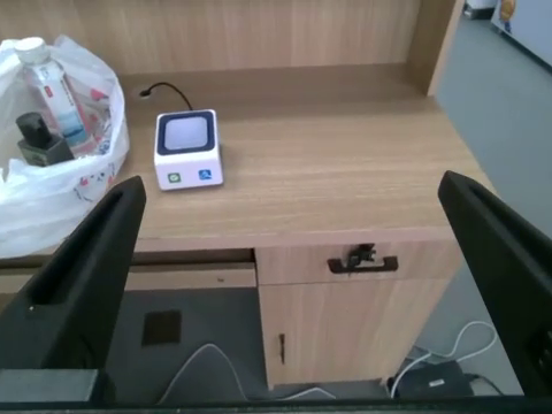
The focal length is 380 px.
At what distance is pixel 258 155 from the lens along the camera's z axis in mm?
625

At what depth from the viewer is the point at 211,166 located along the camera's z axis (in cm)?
54.4

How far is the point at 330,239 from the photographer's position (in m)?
0.527

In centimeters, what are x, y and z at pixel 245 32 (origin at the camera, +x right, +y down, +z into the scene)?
(-6.6, -37.1, 79.0)

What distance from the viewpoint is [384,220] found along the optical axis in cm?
52.9

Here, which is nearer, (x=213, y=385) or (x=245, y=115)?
(x=245, y=115)

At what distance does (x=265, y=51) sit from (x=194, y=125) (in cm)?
34.5

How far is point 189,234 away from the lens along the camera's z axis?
20.19 inches

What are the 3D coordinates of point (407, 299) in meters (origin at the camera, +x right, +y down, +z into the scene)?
(0.254, 0.180, 0.739)

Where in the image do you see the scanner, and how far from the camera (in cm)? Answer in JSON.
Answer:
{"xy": [186, 148], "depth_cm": 54.2}

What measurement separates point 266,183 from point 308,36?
0.413m

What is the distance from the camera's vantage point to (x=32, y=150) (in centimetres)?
47.3

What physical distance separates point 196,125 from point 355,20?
1.489 feet

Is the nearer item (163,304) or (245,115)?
(245,115)

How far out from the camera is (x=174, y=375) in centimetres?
99.6

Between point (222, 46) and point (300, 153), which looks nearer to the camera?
point (300, 153)

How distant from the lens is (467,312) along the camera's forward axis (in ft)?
4.158

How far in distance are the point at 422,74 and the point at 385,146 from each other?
0.253 m
